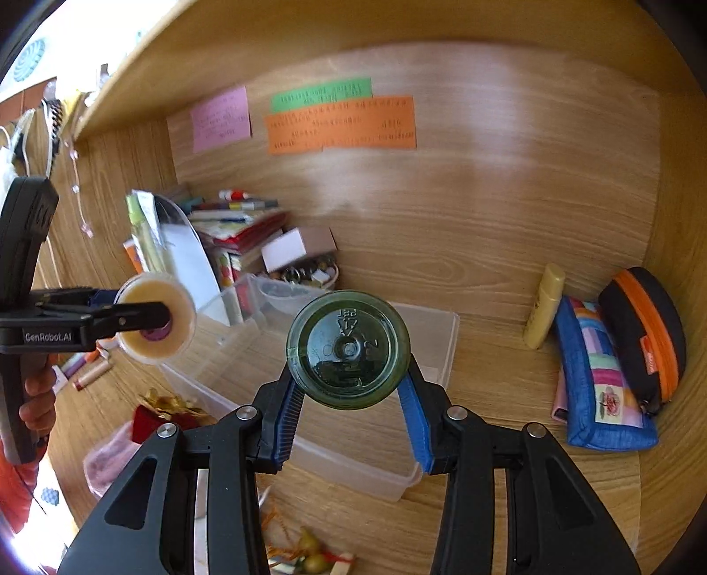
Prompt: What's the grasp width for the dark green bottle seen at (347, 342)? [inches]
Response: 1.7 in

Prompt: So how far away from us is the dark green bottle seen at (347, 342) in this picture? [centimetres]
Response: 9.5 cm

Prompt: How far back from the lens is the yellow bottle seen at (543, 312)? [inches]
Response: 9.8 in

